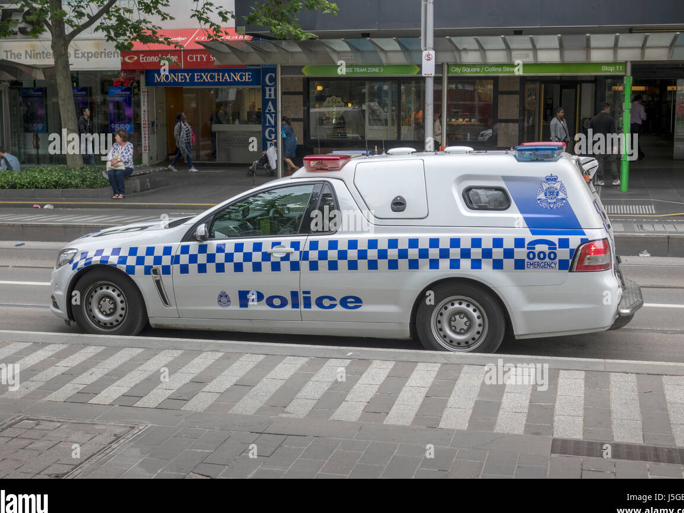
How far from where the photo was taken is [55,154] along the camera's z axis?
1130 inches

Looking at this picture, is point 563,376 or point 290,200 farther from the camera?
point 290,200

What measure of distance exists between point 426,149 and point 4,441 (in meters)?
12.0

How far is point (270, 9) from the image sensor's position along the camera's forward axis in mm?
20556

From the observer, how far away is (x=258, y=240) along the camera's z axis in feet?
23.6

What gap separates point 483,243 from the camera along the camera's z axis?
6.65 meters

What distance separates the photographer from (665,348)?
7.32m

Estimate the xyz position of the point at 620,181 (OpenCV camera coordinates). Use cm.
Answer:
(643, -173, 1919)

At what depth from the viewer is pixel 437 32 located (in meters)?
21.3

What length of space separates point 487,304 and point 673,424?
1.94 metres

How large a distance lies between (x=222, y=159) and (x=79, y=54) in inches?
228

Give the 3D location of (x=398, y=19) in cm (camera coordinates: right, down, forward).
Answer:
(142, -601, 2106)

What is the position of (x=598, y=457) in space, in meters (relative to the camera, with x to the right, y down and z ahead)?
(1.41, 1.11, 4.60)

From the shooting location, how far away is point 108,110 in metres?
27.9

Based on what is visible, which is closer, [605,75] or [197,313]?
[197,313]

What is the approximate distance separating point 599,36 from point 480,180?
12.5 meters

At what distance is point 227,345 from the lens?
683cm

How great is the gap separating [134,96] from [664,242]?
64.4ft

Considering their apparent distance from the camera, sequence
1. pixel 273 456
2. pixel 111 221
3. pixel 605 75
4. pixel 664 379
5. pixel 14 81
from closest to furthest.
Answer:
pixel 273 456, pixel 664 379, pixel 111 221, pixel 605 75, pixel 14 81

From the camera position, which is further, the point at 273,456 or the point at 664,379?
the point at 664,379

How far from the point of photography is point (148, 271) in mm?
7377

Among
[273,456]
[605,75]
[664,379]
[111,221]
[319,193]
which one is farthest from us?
[605,75]
